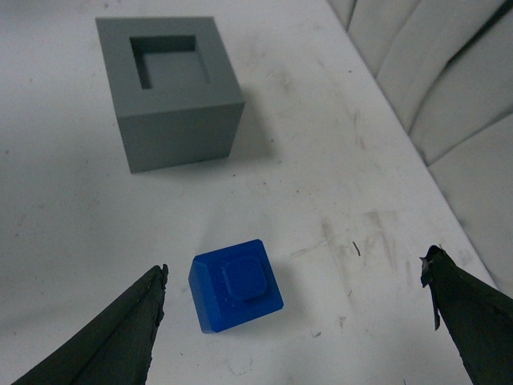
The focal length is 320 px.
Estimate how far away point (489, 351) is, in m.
0.077
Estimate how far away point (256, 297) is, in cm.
18.1
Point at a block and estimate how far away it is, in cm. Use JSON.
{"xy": [179, 100], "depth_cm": 22.1}
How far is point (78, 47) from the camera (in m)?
0.315
